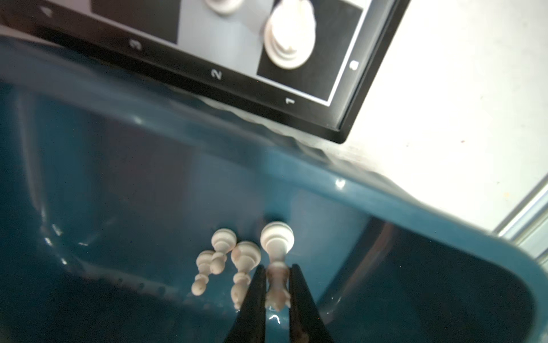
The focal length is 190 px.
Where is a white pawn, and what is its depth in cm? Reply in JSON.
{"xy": [276, 235], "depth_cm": 11.1}
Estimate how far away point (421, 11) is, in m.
0.082
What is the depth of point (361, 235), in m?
0.128
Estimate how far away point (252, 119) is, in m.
0.092
